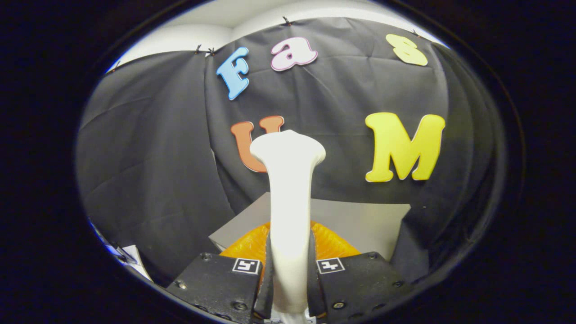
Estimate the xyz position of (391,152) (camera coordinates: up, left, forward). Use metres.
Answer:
(0.049, -0.373, 0.451)

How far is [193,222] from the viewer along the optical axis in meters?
0.62

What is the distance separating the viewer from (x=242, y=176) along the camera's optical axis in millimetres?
745

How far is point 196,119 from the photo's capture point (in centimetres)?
62.6

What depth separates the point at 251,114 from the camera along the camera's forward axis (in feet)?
2.06

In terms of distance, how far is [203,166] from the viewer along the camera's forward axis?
0.69m

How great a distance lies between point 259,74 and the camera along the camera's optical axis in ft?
1.75

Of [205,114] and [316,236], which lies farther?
[205,114]

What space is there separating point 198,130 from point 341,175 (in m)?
0.76

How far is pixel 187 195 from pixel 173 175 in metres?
0.15

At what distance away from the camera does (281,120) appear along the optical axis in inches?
22.93

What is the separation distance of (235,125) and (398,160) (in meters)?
0.75

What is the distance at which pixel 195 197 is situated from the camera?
2.142 ft

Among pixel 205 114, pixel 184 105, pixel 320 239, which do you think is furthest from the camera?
pixel 205 114

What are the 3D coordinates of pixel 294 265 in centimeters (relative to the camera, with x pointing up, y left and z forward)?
(-8.3, -0.1, 7.7)

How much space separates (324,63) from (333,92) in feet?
0.51

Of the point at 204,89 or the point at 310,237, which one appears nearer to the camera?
the point at 310,237

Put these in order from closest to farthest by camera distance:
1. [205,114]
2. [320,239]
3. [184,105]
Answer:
[320,239] → [184,105] → [205,114]

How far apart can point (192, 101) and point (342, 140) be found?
0.80 m

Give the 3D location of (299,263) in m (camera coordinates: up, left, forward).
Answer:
(-0.081, -0.005, 0.079)

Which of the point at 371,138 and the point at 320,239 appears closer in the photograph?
the point at 320,239

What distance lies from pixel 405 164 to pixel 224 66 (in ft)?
3.45

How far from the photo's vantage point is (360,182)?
0.55m
